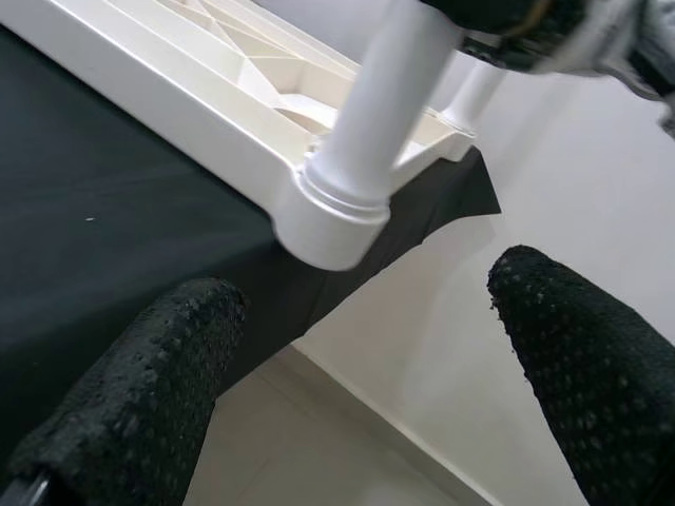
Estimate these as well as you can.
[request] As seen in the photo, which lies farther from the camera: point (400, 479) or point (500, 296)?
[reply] point (400, 479)
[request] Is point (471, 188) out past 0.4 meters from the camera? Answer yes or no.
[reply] yes
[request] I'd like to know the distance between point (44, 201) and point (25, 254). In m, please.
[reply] roughly 0.035 meters
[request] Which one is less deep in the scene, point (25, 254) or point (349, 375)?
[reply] point (25, 254)
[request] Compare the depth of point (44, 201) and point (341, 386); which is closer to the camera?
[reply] point (44, 201)
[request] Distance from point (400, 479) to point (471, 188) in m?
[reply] roughly 0.646 meters
